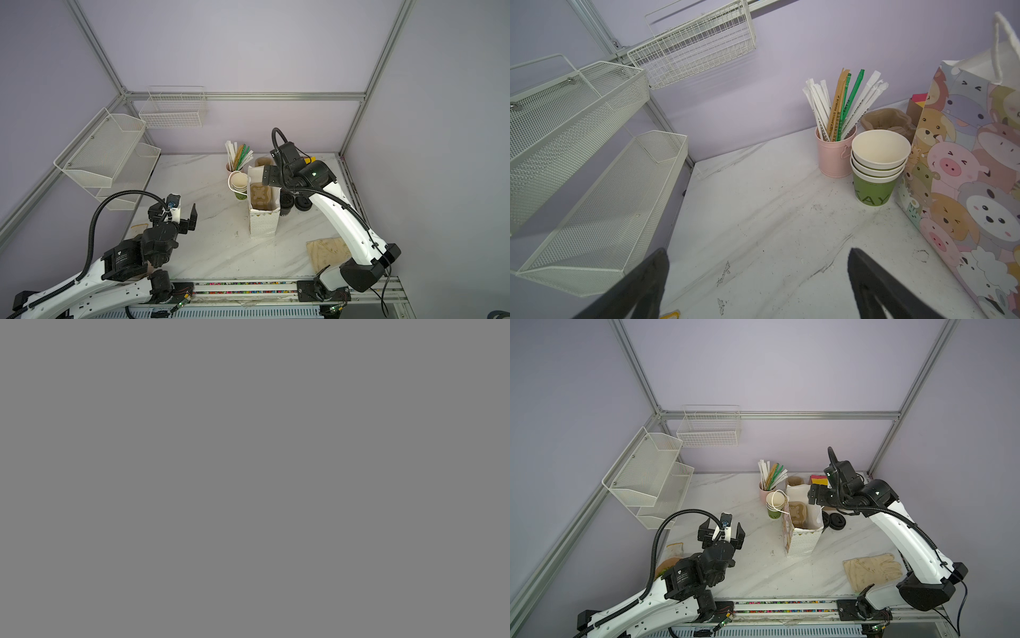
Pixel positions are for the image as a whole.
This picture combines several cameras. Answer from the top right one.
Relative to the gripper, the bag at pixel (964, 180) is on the right.
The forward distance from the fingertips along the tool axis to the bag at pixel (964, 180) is 12 centimetres.
